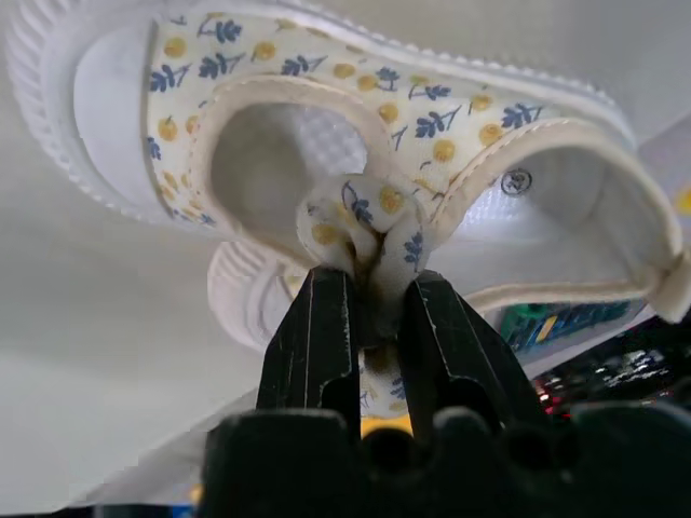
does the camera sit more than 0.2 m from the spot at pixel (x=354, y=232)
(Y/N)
N

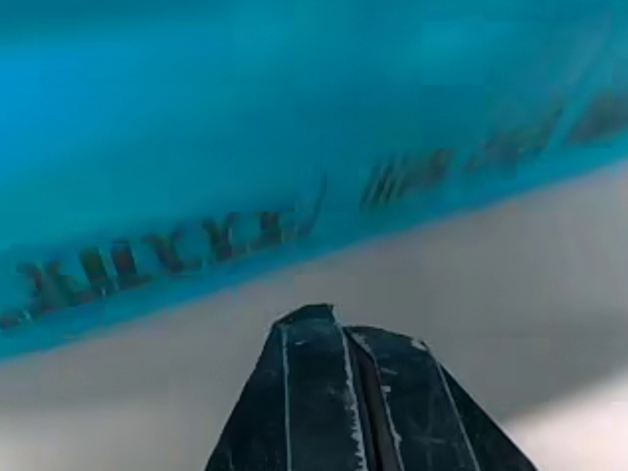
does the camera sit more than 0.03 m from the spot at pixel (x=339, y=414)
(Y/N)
Y

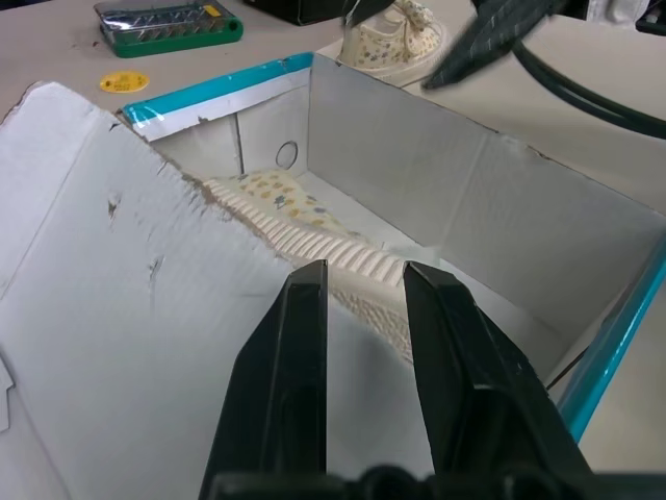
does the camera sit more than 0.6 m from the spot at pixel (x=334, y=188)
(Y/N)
N

